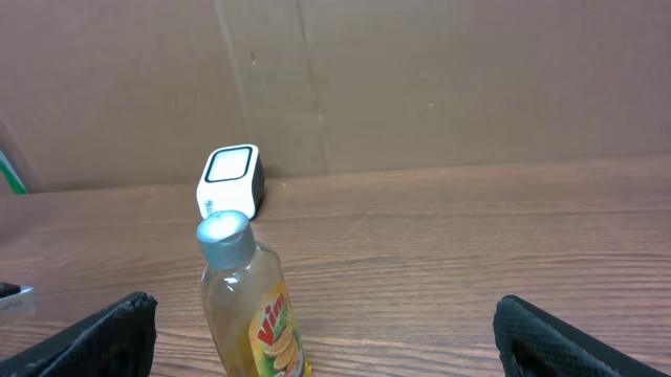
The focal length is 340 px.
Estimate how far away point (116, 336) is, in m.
0.078
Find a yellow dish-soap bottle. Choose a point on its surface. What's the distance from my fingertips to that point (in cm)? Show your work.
Where the fingertips would meet: at (331, 312), depth ≈ 9.5 cm
Yellow dish-soap bottle: at (243, 288), depth ≈ 21.2 cm
Ahead = object depth - fingertip depth = 21.2 - 9.5 = 11.7 cm
Right of the fingertips ≈ -5.5 cm
Down from the fingertips ≈ 2.8 cm
Total distance = sqrt(ahead^2 + right^2 + down^2) = sqrt(11.7^2 + (-5.5)^2 + 2.8^2) = 13.2 cm
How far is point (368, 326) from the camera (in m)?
0.319
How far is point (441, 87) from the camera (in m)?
0.550
